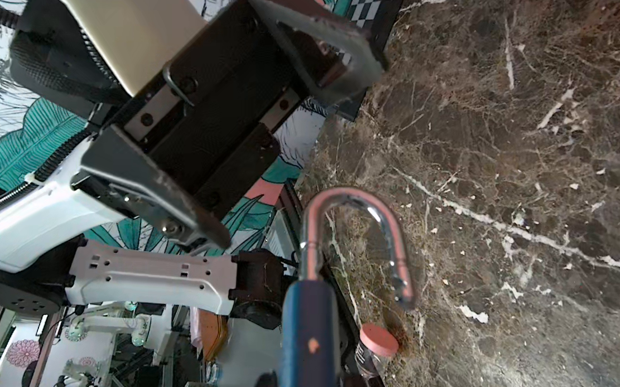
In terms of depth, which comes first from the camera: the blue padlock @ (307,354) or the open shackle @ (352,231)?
blue padlock
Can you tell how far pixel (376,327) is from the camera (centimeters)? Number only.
43.5
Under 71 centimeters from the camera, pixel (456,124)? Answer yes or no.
Yes
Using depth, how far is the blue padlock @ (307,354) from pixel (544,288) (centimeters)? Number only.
29.5
